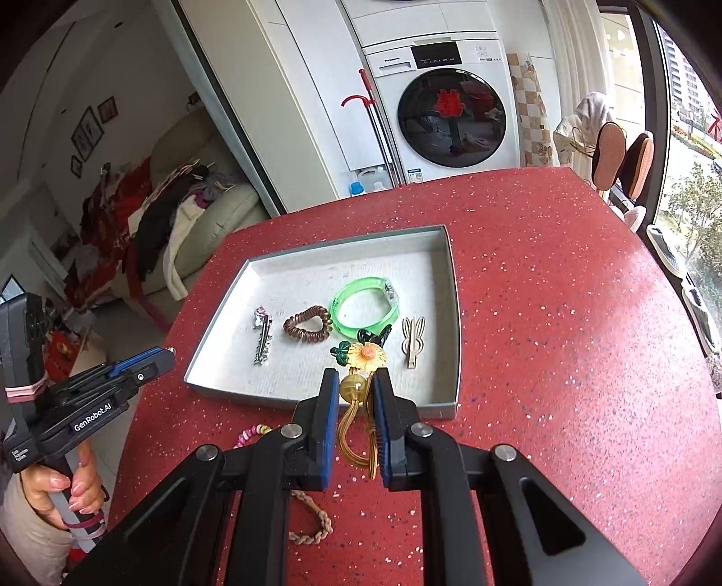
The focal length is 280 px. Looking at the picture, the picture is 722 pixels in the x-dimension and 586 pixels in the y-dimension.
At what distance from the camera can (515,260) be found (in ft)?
0.903

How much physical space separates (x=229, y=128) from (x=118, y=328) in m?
2.133

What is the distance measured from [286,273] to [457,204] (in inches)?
10.85

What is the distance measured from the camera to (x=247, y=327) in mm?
345

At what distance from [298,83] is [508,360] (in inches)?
45.31

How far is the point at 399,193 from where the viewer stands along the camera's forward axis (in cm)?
45.2

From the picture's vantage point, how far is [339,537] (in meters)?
0.158

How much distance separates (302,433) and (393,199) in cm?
43.9

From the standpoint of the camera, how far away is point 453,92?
851mm

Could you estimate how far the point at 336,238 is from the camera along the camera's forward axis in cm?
41.9

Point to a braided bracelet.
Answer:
(316, 519)

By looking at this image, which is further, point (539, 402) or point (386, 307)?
point (386, 307)

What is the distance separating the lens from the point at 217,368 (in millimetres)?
316

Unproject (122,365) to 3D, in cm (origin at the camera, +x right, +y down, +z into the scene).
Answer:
(-19.7, 5.0, 17.3)

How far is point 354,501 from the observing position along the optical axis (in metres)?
0.177

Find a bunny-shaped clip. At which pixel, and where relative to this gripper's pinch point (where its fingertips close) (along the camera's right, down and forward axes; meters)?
(413, 341), offset (0.055, -0.006, 0.122)

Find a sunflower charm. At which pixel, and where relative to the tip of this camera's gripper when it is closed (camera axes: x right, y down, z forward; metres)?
(368, 356), offset (0.006, -0.013, 0.001)

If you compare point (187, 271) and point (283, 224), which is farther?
point (187, 271)

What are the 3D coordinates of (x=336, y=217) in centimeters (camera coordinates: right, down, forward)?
(-2.8, -15.8, 46.4)

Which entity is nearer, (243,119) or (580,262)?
(580,262)
